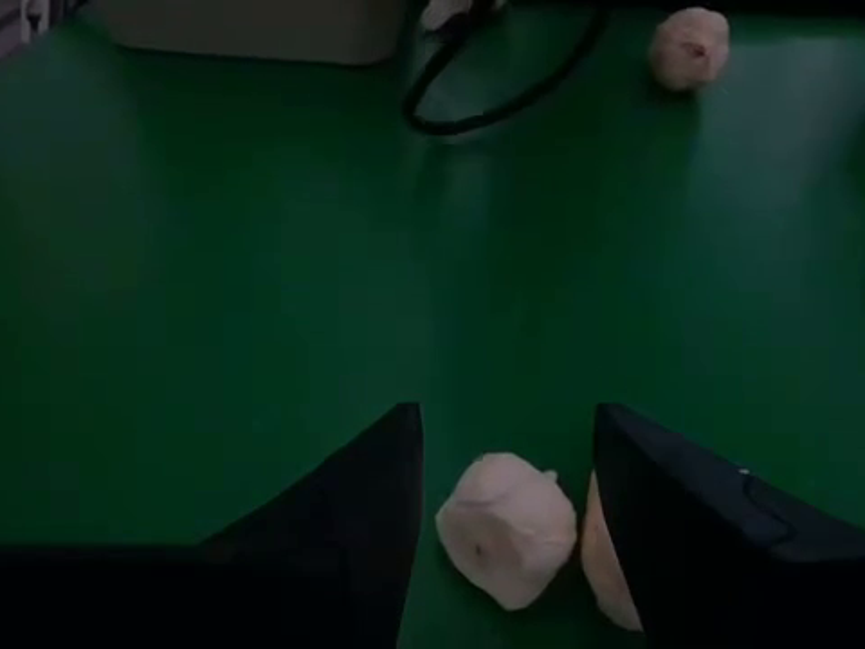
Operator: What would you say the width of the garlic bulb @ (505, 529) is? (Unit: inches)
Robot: 1.2 inches
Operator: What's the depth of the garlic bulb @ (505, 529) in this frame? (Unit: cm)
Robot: 13.9 centimeters
